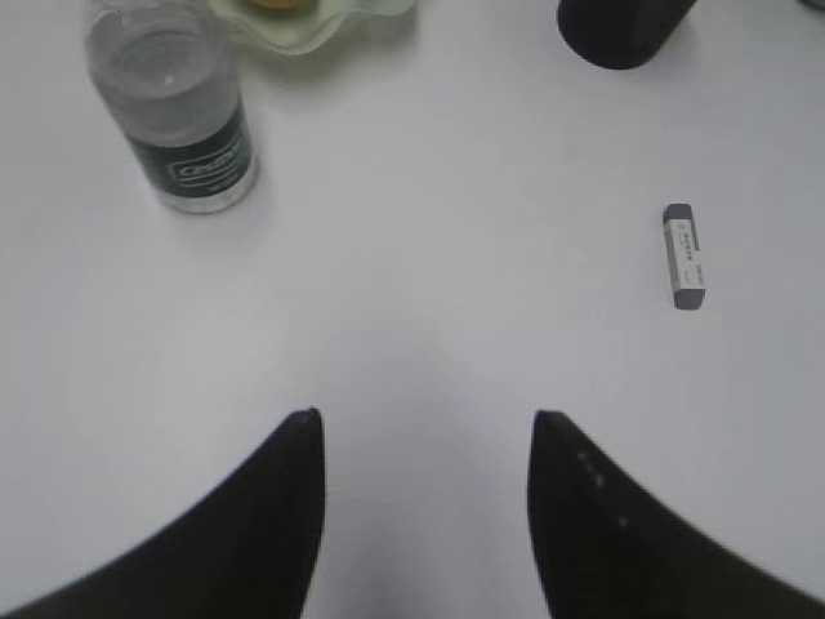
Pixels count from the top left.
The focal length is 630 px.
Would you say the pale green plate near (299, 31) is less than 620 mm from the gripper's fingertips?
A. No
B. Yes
B
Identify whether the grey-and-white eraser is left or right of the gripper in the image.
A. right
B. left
A
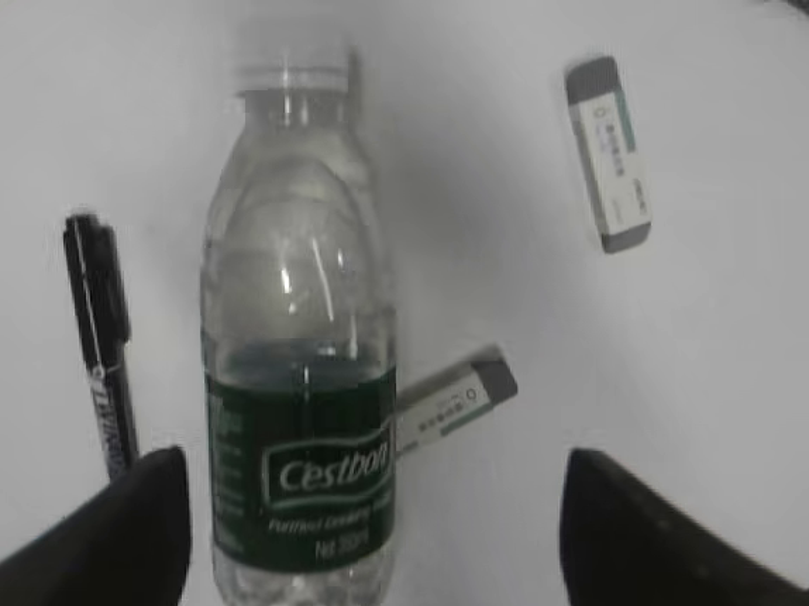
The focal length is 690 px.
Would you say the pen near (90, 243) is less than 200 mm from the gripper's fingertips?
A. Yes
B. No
A
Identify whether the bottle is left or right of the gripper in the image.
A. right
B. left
B
